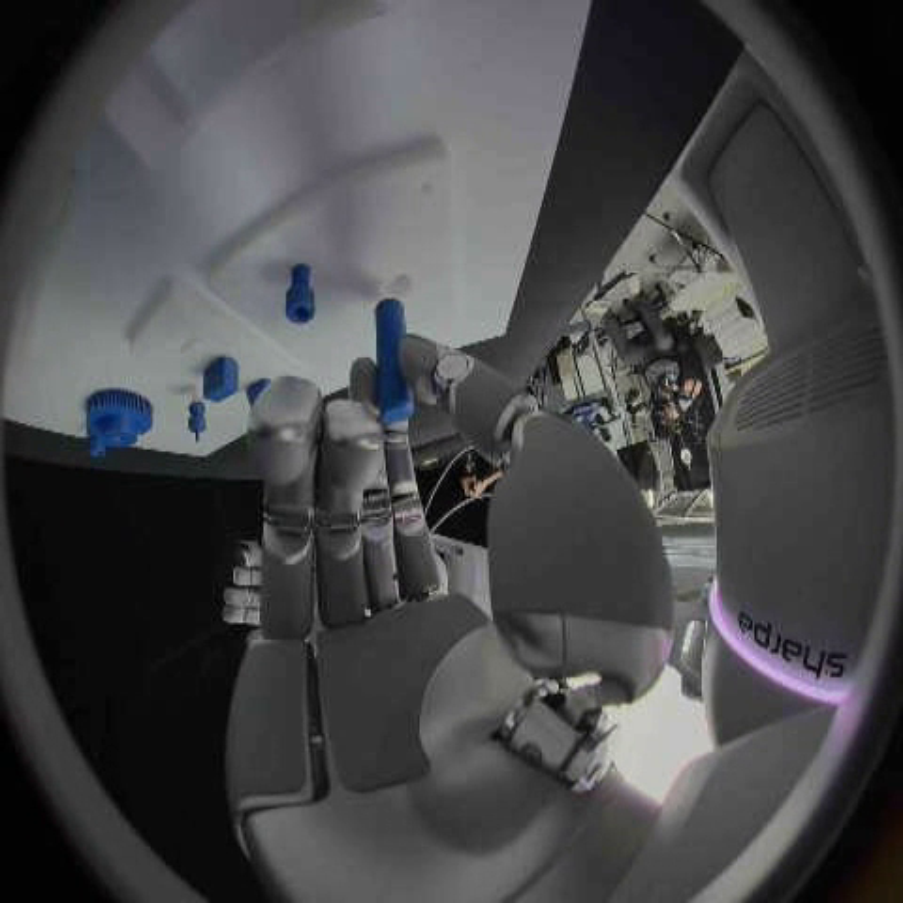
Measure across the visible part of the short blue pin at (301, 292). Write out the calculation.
Real span ≈ 2.3 cm
Opposite edges: (301, 264), (301, 324)
Apparent span = 324 − 264 = 60 px
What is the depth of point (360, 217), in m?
0.084
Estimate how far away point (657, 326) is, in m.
1.640
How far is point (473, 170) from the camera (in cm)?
8.0
